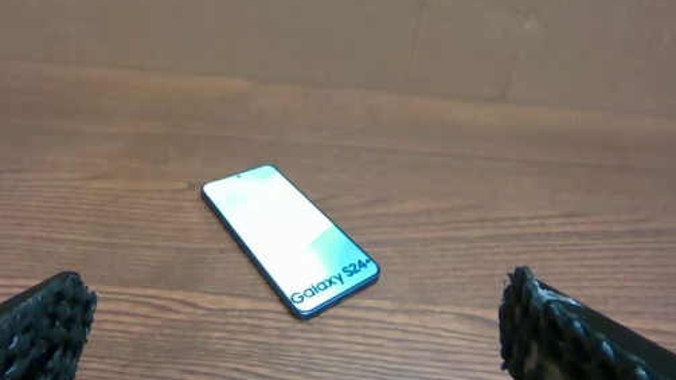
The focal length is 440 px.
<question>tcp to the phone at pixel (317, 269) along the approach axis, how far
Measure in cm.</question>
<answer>Approx. 17.0 centimetres.</answer>
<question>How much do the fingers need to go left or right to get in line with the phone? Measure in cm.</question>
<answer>Right 1.1 centimetres.</answer>
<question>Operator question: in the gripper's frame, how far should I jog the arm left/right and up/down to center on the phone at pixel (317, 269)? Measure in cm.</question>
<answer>Right 1.1 centimetres and down 14.7 centimetres.</answer>
